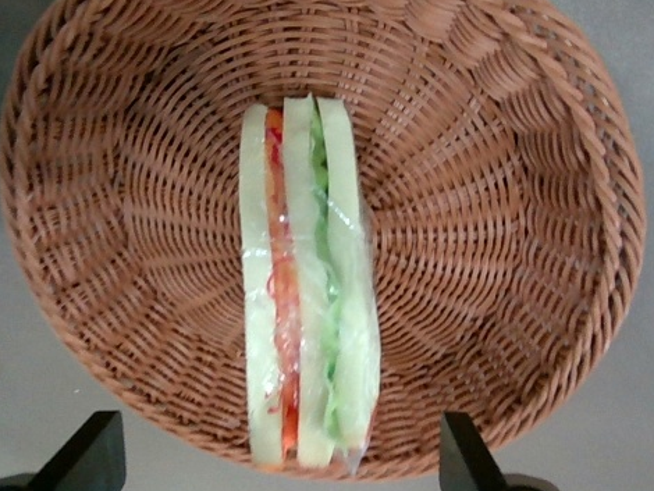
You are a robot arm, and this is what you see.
[request] whats closer to the camera the spot at pixel x=253, y=458 or the basket at x=532, y=155
Format: JSON
[reply] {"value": "spot at pixel x=253, y=458"}
[request] Tell me which of the spot at pixel x=256, y=486 and the spot at pixel x=22, y=121 sits nearer to the lens. Format: JSON
[reply] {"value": "spot at pixel x=22, y=121"}
[request] distance from the basket at x=532, y=155 to the spot at pixel x=273, y=295? Report lengths in mm. Format: JSON
[reply] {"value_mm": 131}
[request] From this vantage point, how far off is the spot at pixel x=277, y=107? Report lengths in mm. Format: JSON
[reply] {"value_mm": 248}
